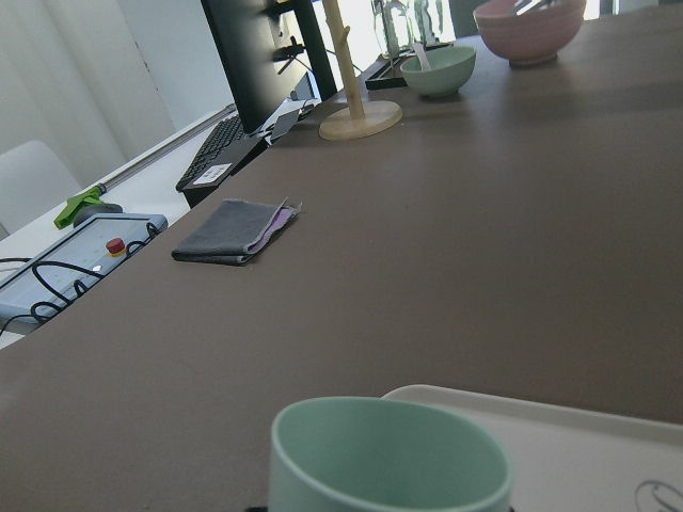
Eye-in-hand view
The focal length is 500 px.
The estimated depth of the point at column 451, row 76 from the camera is 0.83 m.
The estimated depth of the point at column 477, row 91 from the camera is 0.85 m.
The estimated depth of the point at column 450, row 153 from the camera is 0.68 m.
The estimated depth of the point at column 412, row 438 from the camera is 0.18 m.
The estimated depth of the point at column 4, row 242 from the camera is 1.14 m.
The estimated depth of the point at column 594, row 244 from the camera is 0.44 m.
